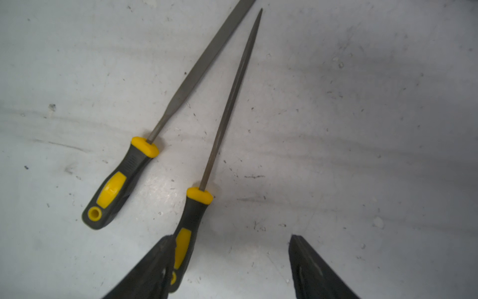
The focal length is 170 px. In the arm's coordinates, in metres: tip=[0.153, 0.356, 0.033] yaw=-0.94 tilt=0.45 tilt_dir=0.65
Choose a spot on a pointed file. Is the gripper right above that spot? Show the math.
Pointed file: at (194, 215)
Spot straight below the gripper: (234, 228)
Error right in the picture ≈ -0.024 m
Error up in the picture ≈ 0.013 m
Picture right, in the arm's axes = (cos(yaw), sin(yaw)) = (cos(-0.94), sin(-0.94)) = (0.590, -0.808)
Picture up, in the arm's axes = (-sin(yaw), cos(yaw)) = (0.808, 0.590)
Move = error right × picture right + error up × picture up = -0.024 × (0.590, -0.808) + 0.013 × (0.808, 0.590) = (-0.004, 0.027) m
Target = tip + move = (0.153, 0.356) + (-0.004, 0.027) = (0.149, 0.383) m
Length of the move = √((-0.004)² + 0.027²) = 0.027 m
Lined up (within 0.02 m)? 0.027 ≥ 0.02, so no
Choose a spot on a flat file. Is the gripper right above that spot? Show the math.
Flat file: at (116, 186)
Spot straight below the gripper: (234, 228)
Error right in the picture ≈ -0.071 m
Error up in the picture ≈ 0.030 m
Picture right, in the arm's axes = (cos(yaw), sin(yaw)) = (cos(-0.94), sin(-0.94)) = (0.590, -0.808)
Picture up, in the arm's axes = (-sin(yaw), cos(yaw)) = (0.808, 0.590)
Move = error right × picture right + error up × picture up = -0.071 × (0.590, -0.808) + 0.030 × (0.808, 0.590) = (-0.018, 0.075) m
Target = tip + move = (0.153, 0.356) + (-0.018, 0.075) = (0.135, 0.431) m
Length of the move = √((-0.018)² + 0.075²) = 0.077 m
Lined up (within 0.02 m)? 0.077 ≥ 0.02, so no
